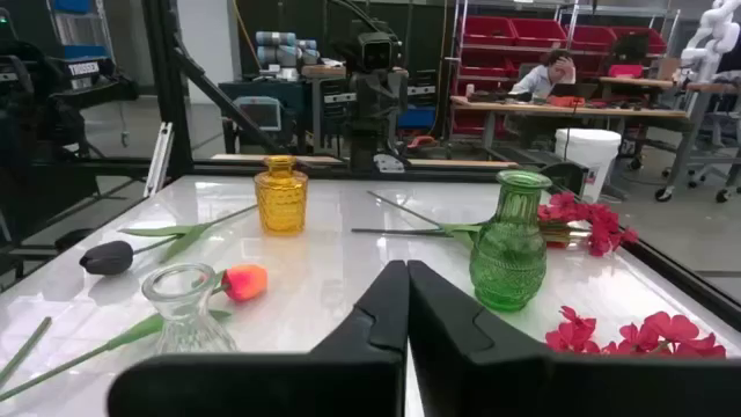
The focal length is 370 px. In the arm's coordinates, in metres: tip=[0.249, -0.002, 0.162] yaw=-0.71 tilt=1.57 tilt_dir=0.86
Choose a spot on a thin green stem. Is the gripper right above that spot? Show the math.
Thin green stem: pixel (101, 349)
Where the gripper would land: below the picture
Offset right in the picture: about -0.221 m
Offset up in the picture: about 0.136 m
Picture right, in the arm's axes = (cos(yaw), sin(yaw)) = (cos(-0.71), sin(-0.71)) = (0.758, -0.652)
Picture up, in the arm's axes = (-sin(yaw), cos(yaw)) = (0.652, 0.758)
Move = offset right * picture right + offset up * picture up = -0.221 * (0.758, -0.652) + 0.136 * (0.652, 0.758) = (-0.079, 0.247) m
Goal = tip + move = (0.249, -0.002) + (-0.079, 0.247) = (0.170, 0.245) m
Distance to move = sqrt((-0.079)^2 + 0.247^2) = 0.259 m
Lined up (within 0.02 m)? 0.259 >= 0.02, so no
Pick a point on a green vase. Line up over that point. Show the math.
Green vase: pixel (507, 255)
Where the gripper would land: below the picture
Offset right in the picture: about 0.117 m
Offset up in the picture: about 0.212 m
Picture right, in the arm's axes = (cos(yaw), sin(yaw)) = (cos(-0.71), sin(-0.71)) = (0.758, -0.652)
Picture up, in the arm's axes = (-sin(yaw), cos(yaw)) = (0.652, 0.758)
Move = offset right * picture right + offset up * picture up = 0.117 * (0.758, -0.652) + 0.212 * (0.652, 0.758) = (0.227, 0.084) m
Goal = tip + move = (0.249, -0.002) + (0.227, 0.084) = (0.476, 0.082) m
Distance to move = sqrt(0.227^2 + 0.084^2) = 0.242 m
Lined up before moving (within 0.02 m)? 0.242 >= 0.02, so no
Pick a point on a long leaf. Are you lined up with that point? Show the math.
Long leaf: pixel (186, 241)
Where the gripper would land: below the picture
Offset right in the picture: about -0.242 m
Offset up in the picture: about 0.326 m
Picture right, in the arm's axes = (cos(yaw), sin(yaw)) = (cos(-0.71), sin(-0.71)) = (0.758, -0.652)
Picture up, in the arm's axes = (-sin(yaw), cos(yaw)) = (0.652, 0.758)
Move = offset right * picture right + offset up * picture up = -0.242 * (0.758, -0.652) + 0.326 * (0.652, 0.758) = (0.029, 0.405) m
Goal = tip + move = (0.249, -0.002) + (0.029, 0.405) = (0.278, 0.403) m
Distance to move = sqrt(0.029^2 + 0.405^2) = 0.406 m
Lined up (within 0.02 m)? 0.406 >= 0.02, so no
